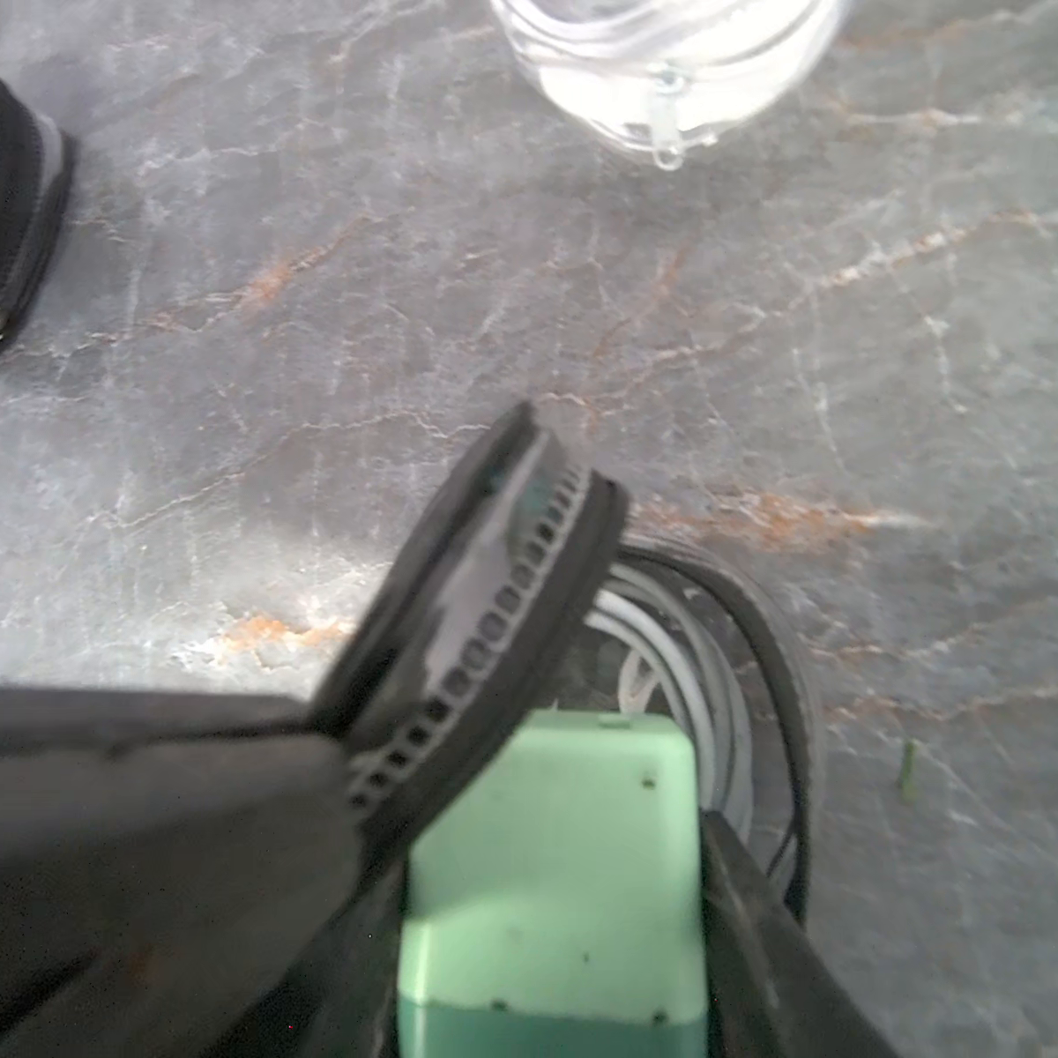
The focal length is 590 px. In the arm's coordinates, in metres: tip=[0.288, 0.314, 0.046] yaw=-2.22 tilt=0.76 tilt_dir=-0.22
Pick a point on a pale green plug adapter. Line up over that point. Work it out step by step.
Pale green plug adapter: pixel (554, 879)
Going straight down, the gripper lands at: (547, 852)
Error right in the image ≈ 0.009 m
Error up in the image ≈ 0.004 m
Image right, in the arm's axes = (cos(yaw), sin(yaw)) = (cos(-2.22), sin(-2.22)) = (-0.605, -0.797)
Image up, in the arm's axes = (-sin(yaw), cos(yaw)) = (0.797, -0.605)
Move = error right · image right + error up · image up = 0.009 · (-0.605, -0.797) + 0.004 · (0.797, -0.605) = (-0.002, -0.010) m
Goal = tip + move = (0.288, 0.314) + (-0.002, -0.010) = (0.286, 0.304) m
Length of the move = √((-0.002)² + (-0.010)²) = 0.010 m
Lined up already (within 0.02 m)? 0.010 < 0.02, so yes
